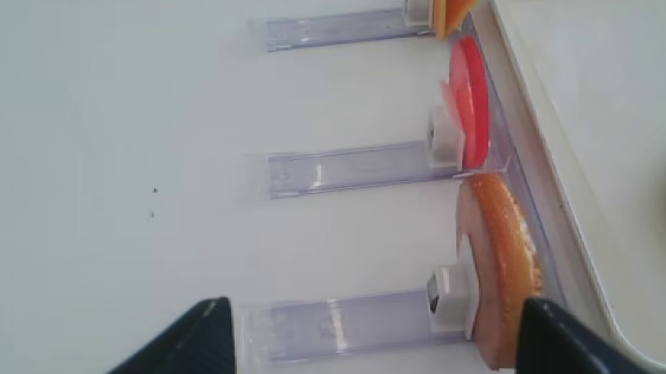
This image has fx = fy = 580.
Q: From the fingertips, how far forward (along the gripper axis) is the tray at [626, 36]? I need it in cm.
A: It's 37.3 cm.
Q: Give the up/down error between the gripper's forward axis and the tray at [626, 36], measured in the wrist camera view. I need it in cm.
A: Go 1.3 cm up.
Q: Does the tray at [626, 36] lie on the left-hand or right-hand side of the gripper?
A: Pretty sure it's right.
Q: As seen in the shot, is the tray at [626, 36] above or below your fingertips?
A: The tray at [626, 36] appears above the fingertips in the shot.
